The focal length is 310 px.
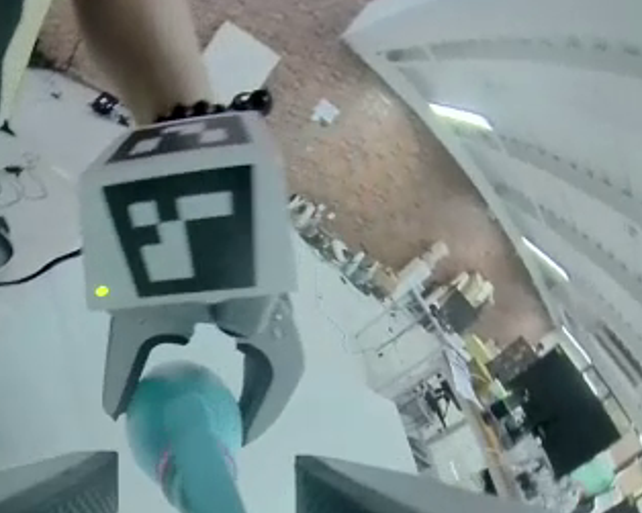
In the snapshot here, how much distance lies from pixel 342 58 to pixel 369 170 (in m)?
1.69

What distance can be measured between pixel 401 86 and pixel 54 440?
208.56 inches

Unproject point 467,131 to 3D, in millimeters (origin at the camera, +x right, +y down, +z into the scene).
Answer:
(2257, -1855, 4757)

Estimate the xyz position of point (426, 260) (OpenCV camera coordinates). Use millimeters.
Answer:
(1918, 51, 5917)

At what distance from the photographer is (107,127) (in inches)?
108.34

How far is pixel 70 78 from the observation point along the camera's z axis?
10.589 feet

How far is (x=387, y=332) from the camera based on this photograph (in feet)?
13.32

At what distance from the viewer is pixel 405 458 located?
0.63 m

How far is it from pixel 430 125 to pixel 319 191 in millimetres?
1982

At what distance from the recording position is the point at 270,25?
3.84 meters

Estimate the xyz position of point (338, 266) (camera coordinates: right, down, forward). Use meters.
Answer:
(0.254, 0.145, 4.643)

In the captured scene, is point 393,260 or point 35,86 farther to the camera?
point 393,260

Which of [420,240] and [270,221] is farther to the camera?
[420,240]

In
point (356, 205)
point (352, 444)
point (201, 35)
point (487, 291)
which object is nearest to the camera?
point (352, 444)

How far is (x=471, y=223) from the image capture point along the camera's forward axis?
233.65 inches

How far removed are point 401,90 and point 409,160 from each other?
1.07 m

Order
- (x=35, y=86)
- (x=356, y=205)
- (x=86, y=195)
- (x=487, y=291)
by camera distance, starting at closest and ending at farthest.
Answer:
(x=86, y=195) → (x=35, y=86) → (x=356, y=205) → (x=487, y=291)

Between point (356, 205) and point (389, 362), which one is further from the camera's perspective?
point (356, 205)

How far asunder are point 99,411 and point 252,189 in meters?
0.29

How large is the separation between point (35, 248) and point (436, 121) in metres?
5.32

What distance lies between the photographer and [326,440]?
48.5cm

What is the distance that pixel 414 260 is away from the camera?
6.02 metres

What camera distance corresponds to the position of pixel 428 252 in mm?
5983
